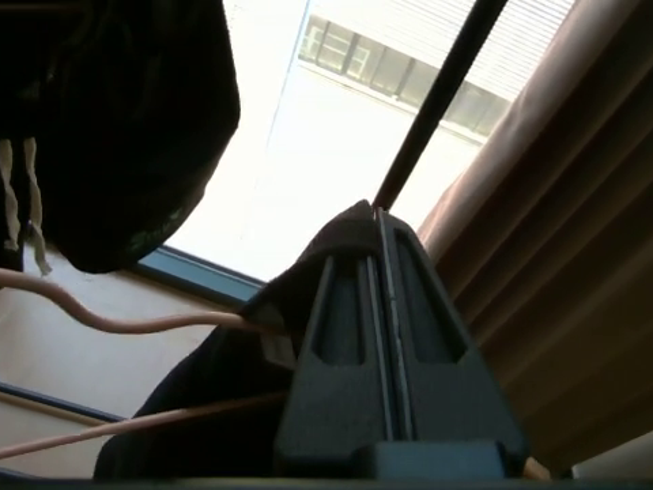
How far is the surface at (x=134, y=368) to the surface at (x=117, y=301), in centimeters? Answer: 22.8
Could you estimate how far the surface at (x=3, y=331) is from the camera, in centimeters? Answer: 113.2
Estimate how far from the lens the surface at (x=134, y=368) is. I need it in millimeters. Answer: 1182
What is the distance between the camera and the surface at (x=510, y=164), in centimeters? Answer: 70.5
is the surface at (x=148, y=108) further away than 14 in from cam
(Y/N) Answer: Y
